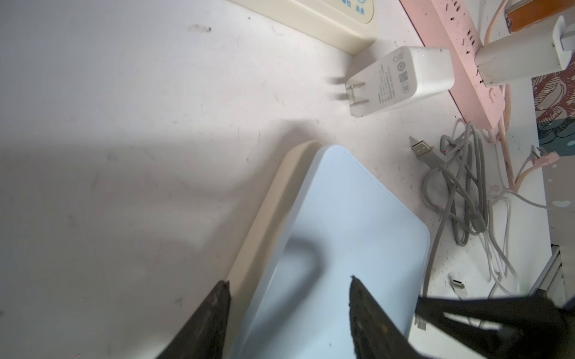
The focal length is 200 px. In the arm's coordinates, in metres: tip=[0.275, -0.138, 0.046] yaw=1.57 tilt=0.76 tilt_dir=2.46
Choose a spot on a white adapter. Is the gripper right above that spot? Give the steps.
White adapter: at (412, 74)
Going straight down, the gripper lands at: (285, 288)
Offset right in the image ≈ 0.078 m
Offset up in the image ≈ 0.113 m
Image right, in the arm's axes = (cos(yaw), sin(yaw)) = (cos(1.57), sin(1.57)) = (0.001, 1.000)
Image up, in the arm's axes = (-sin(yaw), cos(yaw)) = (-1.000, 0.001)
Move = offset right · image right + offset up · image up = 0.078 · (0.001, 1.000) + 0.113 · (-1.000, 0.001) = (-0.113, 0.078) m
Goal = tip + move = (0.275, -0.138) + (-0.113, 0.078) = (0.162, -0.060) m
Distance to move = √((-0.113)² + 0.078²) = 0.137 m
Lined up (within 0.02 m)? 0.137 ≥ 0.02, so no
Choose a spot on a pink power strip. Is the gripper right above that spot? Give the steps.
Pink power strip: at (442, 20)
Going straight down, the gripper lands at: (285, 288)
Offset right in the image ≈ 0.186 m
Offset up in the image ≈ 0.211 m
Image right, in the arm's axes = (cos(yaw), sin(yaw)) = (cos(1.57), sin(1.57)) = (0.001, 1.000)
Image up, in the arm's axes = (-sin(yaw), cos(yaw)) = (-1.000, 0.001)
Move = offset right · image right + offset up · image up = 0.186 · (0.001, 1.000) + 0.211 · (-1.000, 0.001) = (-0.211, 0.186) m
Goal = tip + move = (0.275, -0.138) + (-0.211, 0.186) = (0.064, 0.048) m
Distance to move = √((-0.211)² + 0.186²) = 0.281 m
Lined up (within 0.02 m)? 0.281 ≥ 0.02, so no
